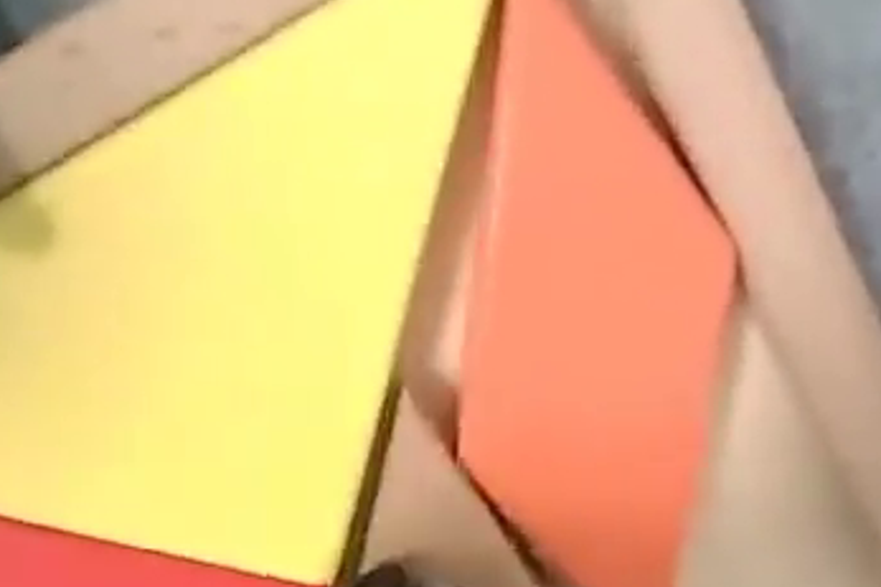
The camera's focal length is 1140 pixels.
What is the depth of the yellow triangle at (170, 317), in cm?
11.2
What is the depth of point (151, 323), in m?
0.111
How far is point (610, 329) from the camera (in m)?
0.115
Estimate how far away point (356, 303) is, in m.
0.111
